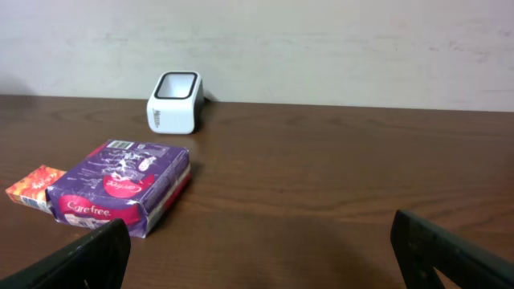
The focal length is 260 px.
Operator: Which is farther from the tips of the gripper's fingers, the purple pack or the orange packet?
Options: the orange packet | the purple pack
Robot: the orange packet
Operator: The barcode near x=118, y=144: move left or right to align with the gripper?
Options: left | right
Robot: right
Operator: Looking at the frame, which way is the orange packet from the barcode, up or down?
Options: up | down
Robot: down
Operator: Does a forward translation of 14 cm carry the gripper's fingertips past the point level with the barcode?
Options: No | Yes
Robot: No
